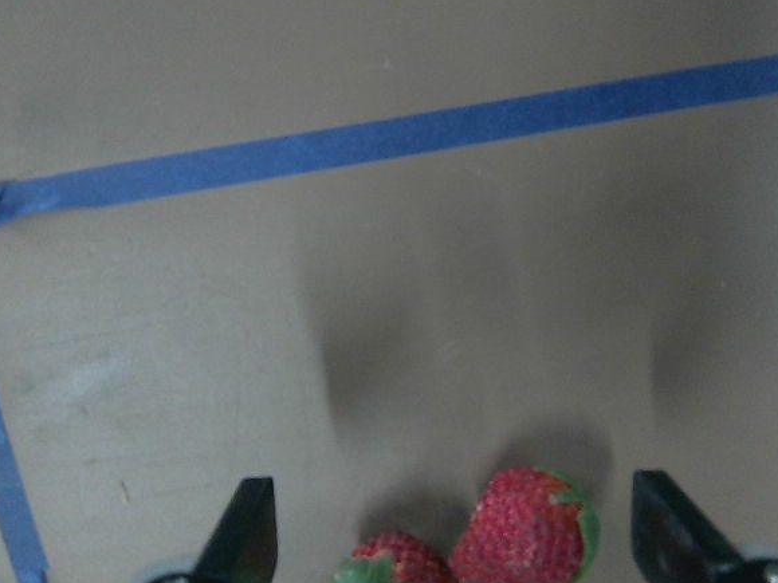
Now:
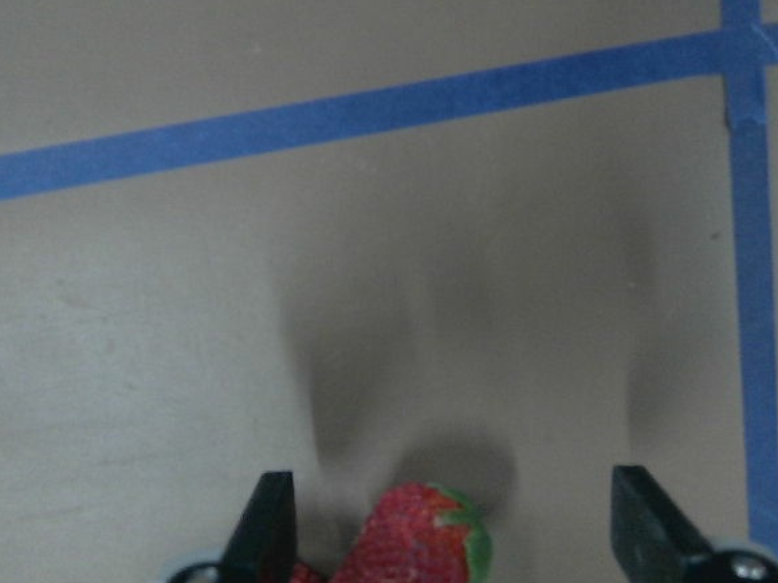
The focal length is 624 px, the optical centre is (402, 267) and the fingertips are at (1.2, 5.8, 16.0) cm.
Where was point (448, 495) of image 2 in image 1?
[557, 476]
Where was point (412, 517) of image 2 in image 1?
[529, 495]
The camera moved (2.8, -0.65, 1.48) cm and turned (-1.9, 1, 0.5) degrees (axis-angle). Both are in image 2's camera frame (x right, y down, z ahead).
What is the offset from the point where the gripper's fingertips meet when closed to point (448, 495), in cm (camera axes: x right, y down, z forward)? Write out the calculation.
Same point in image 1: (557, 476)
Lens distortion: small
With the camera's turn undone = (557, 476) rotated by (1.9, -1, -0.5) degrees = (546, 451)
Parallax in x = 546 - 448 = 98 px
Pixels from centre = 546 - 402 = 144 px
Depth = (focal length * move right - pixels from centre * move ahead) / parallax = (624 * 2.8 - 144 * 1.48) / 98 = (1747.2 - 213.12) / 98 = 1534.08 / 98 = 15.7 cm
Right of the camera = (x - centre x) * depth / focal length = (448 - 402) * 15.7 / 624 = 1.2 cm
Down from the camera = (y - centre y) * depth / focal length = (495 - 267) * 15.7 / 624 = 5.7 cm
Offset = (right, down, depth) - fingertips = (1.2, 5.7, 15.7) - (1.2, 5.8, 16.0) = (0.0, -0.1, -0.3) cm
Would closing now pinch that exact spot? yes
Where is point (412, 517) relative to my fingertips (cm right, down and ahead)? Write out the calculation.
Same point in image 1: (529, 495)
Lens distortion: small
With the camera's turn undone = (529, 495) rotated by (1.9, -1, -0.5) degrees = (518, 470)
Parallax in x = 518 - 412 = 106 px
Pixels from centre = 518 - 402 = 116 px
Depth = (focal length * move right - pixels from centre * move ahead) / parallax = (624 * 2.8 - 116 * 1.48) / 106 = (1747.2 - 171.68) / 106 = 1575.52 / 106 = 14.9 cm
Right of the camera = (x - centre x) * depth / focal length = (412 - 402) * 14.9 / 624 = 0.2 cm
Down from the camera = (y - centre y) * depth / focal length = (517 - 267) * 14.9 / 624 = 6.0 cm
Offset = (right, down, depth) - fingertips = (0.2, 6.0, 14.9) - (1.2, 5.8, 16.0) = (-1.0, 0.2, -1.1) cm
Would closing now pinch that exact spot? yes
